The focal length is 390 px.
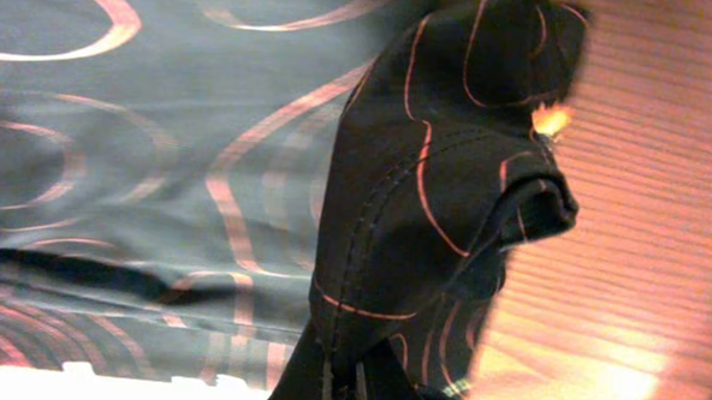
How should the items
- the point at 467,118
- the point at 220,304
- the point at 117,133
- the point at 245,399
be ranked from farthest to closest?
1. the point at 245,399
2. the point at 220,304
3. the point at 117,133
4. the point at 467,118

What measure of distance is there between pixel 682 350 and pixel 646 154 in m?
0.109

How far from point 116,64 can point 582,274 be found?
0.220 metres

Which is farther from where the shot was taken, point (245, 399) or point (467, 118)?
point (245, 399)

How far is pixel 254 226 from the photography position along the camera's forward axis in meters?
0.174

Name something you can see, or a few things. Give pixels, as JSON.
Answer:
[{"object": "jersey", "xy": [443, 193]}]

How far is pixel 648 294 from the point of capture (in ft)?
0.614

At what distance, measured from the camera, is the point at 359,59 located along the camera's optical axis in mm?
148

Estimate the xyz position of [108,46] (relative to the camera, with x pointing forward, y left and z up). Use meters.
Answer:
(0.145, 0.095, 0.059)

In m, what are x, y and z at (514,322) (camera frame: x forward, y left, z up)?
(0.194, -0.077, -0.060)

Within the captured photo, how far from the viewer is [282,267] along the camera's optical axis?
0.591ft

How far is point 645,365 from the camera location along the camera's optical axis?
203mm

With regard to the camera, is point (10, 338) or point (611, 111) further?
point (10, 338)

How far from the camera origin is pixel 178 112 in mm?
157

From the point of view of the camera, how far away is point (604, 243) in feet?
0.583

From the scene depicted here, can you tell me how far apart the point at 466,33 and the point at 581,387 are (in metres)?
0.191

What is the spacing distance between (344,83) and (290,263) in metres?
0.084

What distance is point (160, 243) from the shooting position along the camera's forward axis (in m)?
0.178
